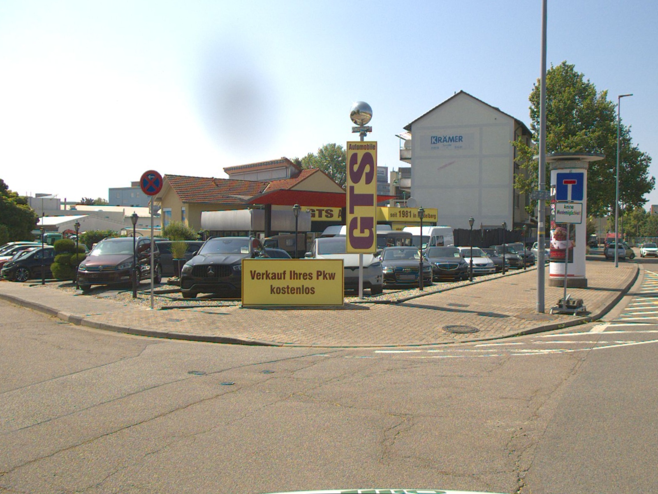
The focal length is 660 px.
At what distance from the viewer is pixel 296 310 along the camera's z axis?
15015 millimetres

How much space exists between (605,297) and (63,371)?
48.6ft

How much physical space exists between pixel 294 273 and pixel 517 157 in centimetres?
4822

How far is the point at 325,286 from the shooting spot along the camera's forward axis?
15526 millimetres

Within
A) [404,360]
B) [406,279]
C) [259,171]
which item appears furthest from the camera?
[259,171]

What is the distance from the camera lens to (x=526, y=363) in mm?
9103

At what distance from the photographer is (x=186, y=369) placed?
876cm

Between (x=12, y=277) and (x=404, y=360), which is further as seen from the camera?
(x=12, y=277)

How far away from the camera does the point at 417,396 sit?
7.02m

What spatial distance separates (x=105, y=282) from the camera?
21.3 metres

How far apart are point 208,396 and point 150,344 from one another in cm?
470

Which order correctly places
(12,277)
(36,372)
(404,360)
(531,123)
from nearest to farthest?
(36,372) < (404,360) < (12,277) < (531,123)

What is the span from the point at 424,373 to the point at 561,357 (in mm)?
2404

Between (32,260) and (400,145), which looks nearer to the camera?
(32,260)

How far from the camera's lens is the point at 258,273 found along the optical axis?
615 inches

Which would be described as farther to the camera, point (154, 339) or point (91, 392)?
point (154, 339)

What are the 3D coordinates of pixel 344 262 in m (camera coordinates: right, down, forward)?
(0.42, 0.41, 18.29)

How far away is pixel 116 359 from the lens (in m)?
9.63

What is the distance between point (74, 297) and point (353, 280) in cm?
911

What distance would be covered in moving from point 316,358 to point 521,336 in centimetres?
433

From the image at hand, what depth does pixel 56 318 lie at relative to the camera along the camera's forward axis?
15877mm

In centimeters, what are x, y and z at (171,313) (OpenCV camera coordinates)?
(-353, 141, 1506)

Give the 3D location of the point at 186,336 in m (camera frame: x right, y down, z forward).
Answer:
(-2.56, 1.53, 12.10)
